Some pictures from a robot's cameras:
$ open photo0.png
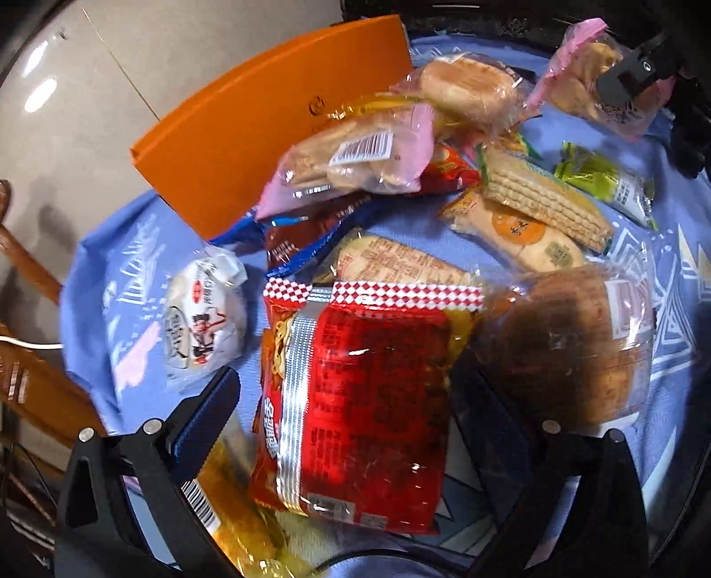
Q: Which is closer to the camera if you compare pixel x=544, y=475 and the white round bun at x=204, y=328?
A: Pixel x=544, y=475
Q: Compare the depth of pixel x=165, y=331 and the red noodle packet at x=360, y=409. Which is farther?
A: Pixel x=165, y=331
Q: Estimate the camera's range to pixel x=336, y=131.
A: 157 millimeters
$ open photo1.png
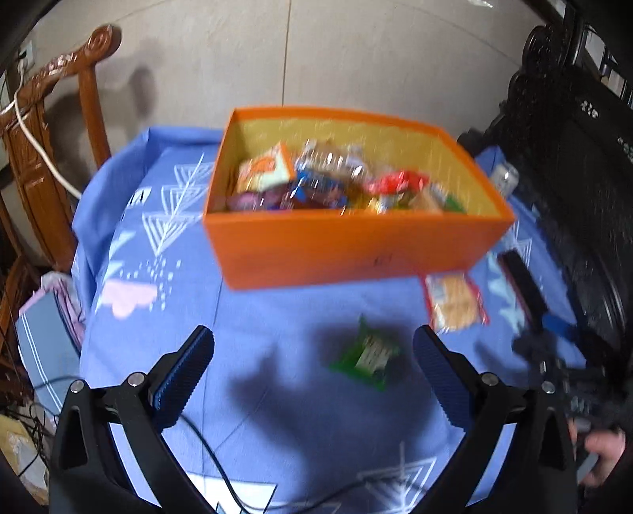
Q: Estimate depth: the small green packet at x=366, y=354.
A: 204 millimeters
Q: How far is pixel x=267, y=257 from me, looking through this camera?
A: 209 millimeters
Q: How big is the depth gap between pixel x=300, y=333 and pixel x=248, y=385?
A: 36 millimeters
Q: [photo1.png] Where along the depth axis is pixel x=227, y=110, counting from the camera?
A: 398 millimeters
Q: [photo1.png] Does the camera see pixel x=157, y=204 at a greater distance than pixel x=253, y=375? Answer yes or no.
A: Yes
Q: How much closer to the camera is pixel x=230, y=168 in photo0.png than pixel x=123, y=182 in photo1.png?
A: 116 millimeters
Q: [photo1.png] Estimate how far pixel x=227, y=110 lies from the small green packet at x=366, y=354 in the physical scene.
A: 482 millimeters
